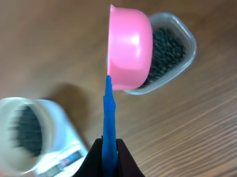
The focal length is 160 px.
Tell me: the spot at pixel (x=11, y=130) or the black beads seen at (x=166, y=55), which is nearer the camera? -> Comparing how far the spot at pixel (x=11, y=130) and the black beads seen at (x=166, y=55) are from the camera, the nearer is the black beads seen at (x=166, y=55).
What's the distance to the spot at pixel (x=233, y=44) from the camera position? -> The z-distance from the camera to the spot at pixel (x=233, y=44) is 343 millimetres.
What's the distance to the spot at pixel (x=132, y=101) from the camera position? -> The spot at pixel (x=132, y=101) appears at a camera distance of 386 millimetres.
